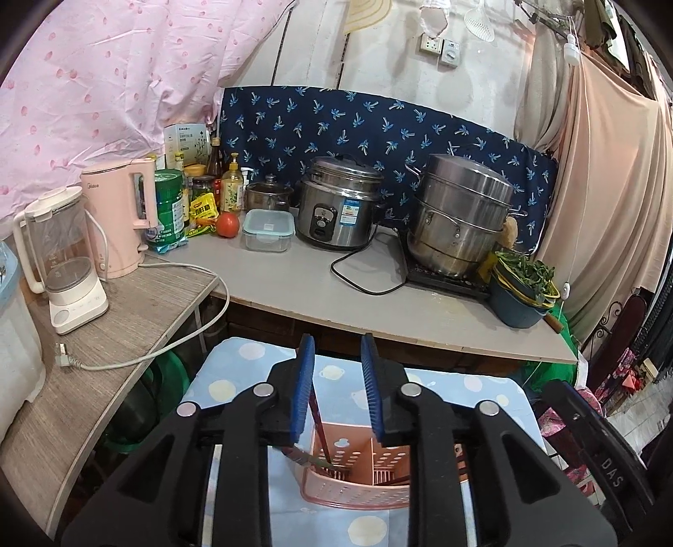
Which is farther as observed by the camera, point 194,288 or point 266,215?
point 266,215

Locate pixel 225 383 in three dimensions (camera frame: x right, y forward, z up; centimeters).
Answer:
(-18.8, 37.9, -18.5)

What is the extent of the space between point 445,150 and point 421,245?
0.437 m

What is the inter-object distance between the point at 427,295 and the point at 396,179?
493 millimetres

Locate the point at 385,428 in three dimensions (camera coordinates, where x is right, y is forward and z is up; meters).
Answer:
(0.014, 0.063, -0.044)

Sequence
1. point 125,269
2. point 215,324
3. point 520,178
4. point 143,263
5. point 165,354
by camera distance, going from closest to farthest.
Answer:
point 125,269 → point 143,263 → point 165,354 → point 215,324 → point 520,178

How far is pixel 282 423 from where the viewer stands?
0.214 ft

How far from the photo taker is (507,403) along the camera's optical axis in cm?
41.2

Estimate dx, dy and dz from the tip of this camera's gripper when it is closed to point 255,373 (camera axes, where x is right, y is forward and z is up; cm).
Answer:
(-14.2, 28.2, -13.9)

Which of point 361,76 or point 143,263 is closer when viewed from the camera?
point 143,263

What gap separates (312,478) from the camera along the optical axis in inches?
7.15

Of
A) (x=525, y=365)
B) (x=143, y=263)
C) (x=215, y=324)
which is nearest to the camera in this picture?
(x=143, y=263)

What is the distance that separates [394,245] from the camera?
0.936 meters

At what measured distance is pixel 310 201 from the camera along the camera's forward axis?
2.386 ft

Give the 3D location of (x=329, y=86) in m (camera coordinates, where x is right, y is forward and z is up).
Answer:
(-0.034, 0.864, 0.767)

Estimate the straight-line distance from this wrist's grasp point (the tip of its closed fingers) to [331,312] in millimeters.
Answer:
414

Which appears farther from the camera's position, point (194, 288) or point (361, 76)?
point (361, 76)

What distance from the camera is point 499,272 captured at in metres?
0.635

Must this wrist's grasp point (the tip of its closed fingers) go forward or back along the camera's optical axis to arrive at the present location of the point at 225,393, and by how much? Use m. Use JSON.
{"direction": "forward", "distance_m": 0.230}

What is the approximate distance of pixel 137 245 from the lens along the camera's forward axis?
0.460m

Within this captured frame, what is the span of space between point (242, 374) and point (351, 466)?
24.0cm

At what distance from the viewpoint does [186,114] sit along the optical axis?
0.705 m

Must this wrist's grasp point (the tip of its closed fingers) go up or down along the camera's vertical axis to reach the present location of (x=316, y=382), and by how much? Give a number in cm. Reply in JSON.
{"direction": "down", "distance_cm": 15.5}

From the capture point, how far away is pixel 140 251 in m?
0.477

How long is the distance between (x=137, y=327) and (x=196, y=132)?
81.6 cm

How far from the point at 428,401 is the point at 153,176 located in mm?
578

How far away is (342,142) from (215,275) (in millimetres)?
676
